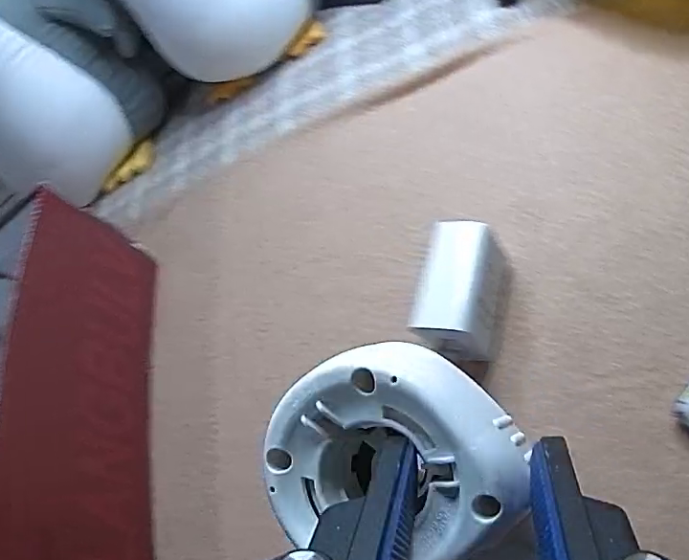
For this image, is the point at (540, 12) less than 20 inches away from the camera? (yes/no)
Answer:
yes
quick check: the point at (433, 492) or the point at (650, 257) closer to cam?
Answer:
the point at (433, 492)
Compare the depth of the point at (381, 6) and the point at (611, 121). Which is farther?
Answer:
the point at (381, 6)
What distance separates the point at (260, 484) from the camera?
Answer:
10.7 inches
